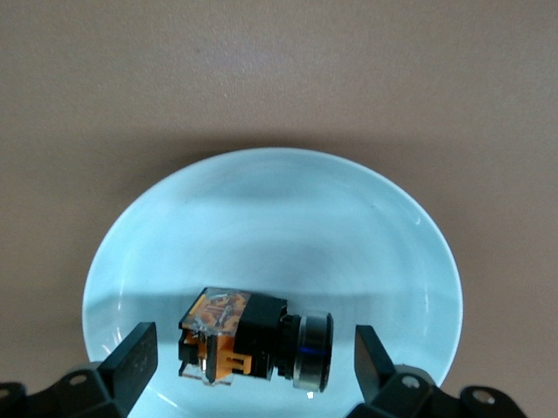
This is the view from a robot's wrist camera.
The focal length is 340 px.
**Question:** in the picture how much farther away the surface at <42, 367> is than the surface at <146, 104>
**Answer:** 3.5 centimetres

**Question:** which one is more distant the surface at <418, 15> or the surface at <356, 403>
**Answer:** The surface at <356, 403>

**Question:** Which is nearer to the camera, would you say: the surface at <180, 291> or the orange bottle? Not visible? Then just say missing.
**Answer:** missing

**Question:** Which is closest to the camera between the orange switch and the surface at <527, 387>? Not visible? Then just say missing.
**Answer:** The orange switch

